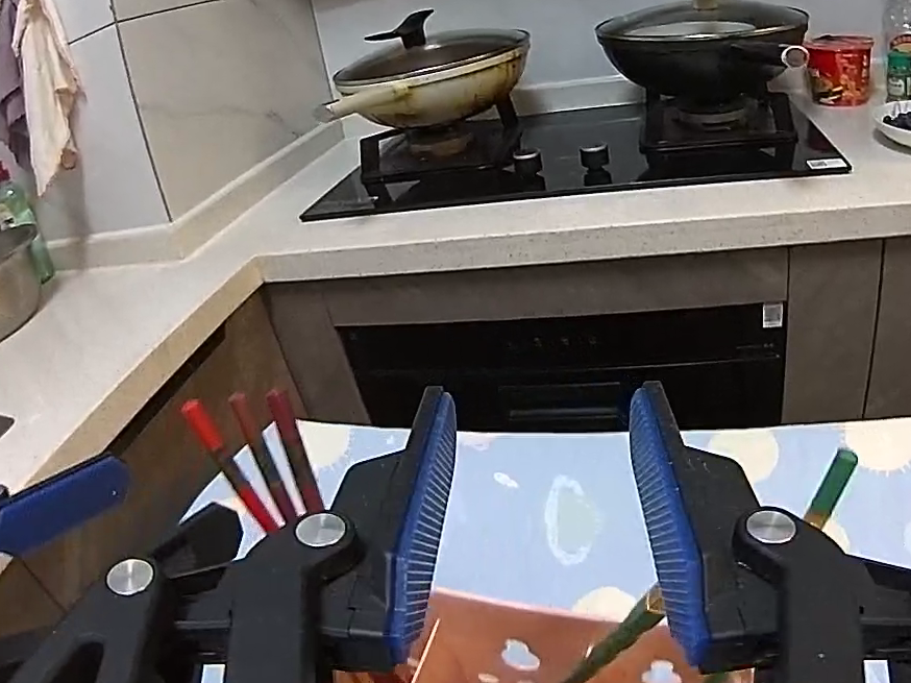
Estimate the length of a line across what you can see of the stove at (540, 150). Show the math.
Actual size ≈ 70.3 cm
Endpoints: (359, 166), (814, 126)
Size in the image = √((814 − 359)² + (166 − 126)²) = 457 px
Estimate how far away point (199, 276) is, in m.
0.771
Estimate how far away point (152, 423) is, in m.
0.598
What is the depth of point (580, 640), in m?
0.210
